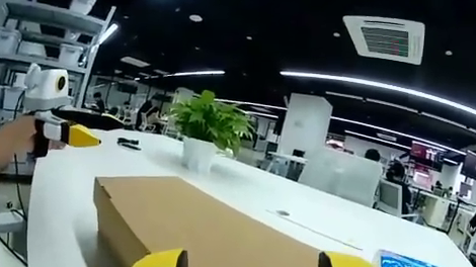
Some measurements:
[request] How big is the green plant along its longest side, in cm?
[reply] Maybe 31.1 centimeters.
[request] The green plant — how wide is it in reality, in cm?
[reply] Looks like 17.3 centimeters.
[request] distance camera the green plant
Measure in cm.
[reply] The depth is 81.1 centimeters.
